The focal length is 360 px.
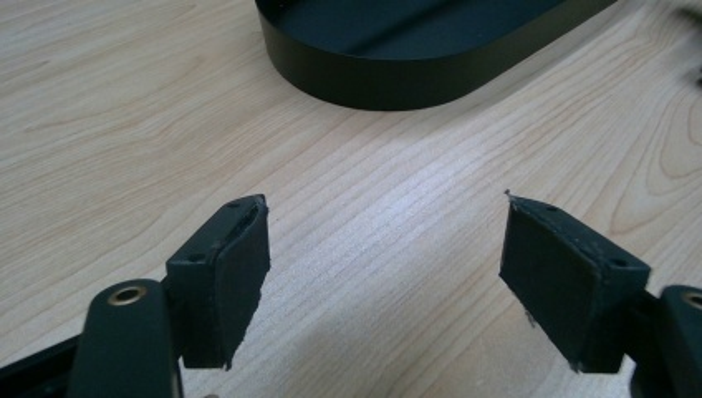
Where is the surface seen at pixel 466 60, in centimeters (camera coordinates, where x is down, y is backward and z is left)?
(-6.8, -17.4, -5.6)

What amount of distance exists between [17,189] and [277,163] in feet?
0.392

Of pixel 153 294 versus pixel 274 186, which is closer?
pixel 153 294

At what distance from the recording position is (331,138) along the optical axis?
0.178m

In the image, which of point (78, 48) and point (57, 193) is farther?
point (78, 48)

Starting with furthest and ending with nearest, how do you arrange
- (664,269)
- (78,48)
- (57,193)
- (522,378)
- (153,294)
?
(78,48) > (57,193) > (664,269) > (522,378) > (153,294)

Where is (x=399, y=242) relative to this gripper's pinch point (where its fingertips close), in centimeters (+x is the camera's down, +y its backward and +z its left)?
(1.0, -3.1, -1.0)

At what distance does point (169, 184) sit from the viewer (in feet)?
0.538

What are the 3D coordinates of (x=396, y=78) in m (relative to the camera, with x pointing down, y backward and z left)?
(-0.058, -0.172, -0.022)

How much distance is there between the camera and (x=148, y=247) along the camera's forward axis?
0.479ft

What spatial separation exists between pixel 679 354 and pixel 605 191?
0.125 m

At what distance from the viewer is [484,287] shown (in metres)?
0.134

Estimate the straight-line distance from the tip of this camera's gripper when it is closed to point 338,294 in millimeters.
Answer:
37

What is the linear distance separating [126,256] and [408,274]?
113mm

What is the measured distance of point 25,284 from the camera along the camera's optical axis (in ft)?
0.453

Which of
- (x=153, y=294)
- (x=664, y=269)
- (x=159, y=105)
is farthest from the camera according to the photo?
(x=159, y=105)

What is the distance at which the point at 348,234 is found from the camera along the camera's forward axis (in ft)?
0.485

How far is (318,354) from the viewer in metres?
0.122

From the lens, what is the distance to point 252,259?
0.085 metres

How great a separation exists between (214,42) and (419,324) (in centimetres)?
20.8

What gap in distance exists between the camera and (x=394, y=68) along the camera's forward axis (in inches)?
6.60

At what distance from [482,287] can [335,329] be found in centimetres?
5.6

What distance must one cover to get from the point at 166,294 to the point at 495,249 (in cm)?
11.9

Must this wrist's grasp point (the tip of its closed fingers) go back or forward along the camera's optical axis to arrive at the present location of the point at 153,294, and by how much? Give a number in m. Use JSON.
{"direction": "back", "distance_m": 0.049}

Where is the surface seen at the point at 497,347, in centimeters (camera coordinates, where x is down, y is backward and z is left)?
(5.0, -12.2, -5.0)

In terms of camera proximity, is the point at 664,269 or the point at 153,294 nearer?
the point at 153,294

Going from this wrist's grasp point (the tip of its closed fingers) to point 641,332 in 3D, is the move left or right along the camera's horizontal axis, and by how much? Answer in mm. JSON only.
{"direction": "right", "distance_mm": 42}
